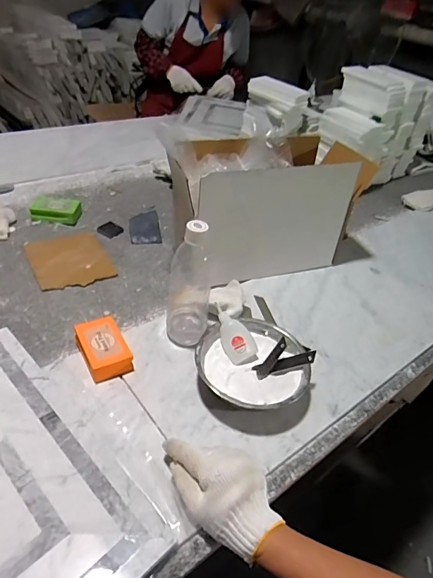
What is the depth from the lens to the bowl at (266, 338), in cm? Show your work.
Opposite edges: (195, 363), (310, 363)
Physical span across the line of sight ≈ 16.9 cm
Span in pixels = 310 - 195 = 115 px
Focal length ≈ 410 px
Distance from the camera = focal length * physical span / span in pixels = 410 * 16.9 / 115 = 60.3 cm
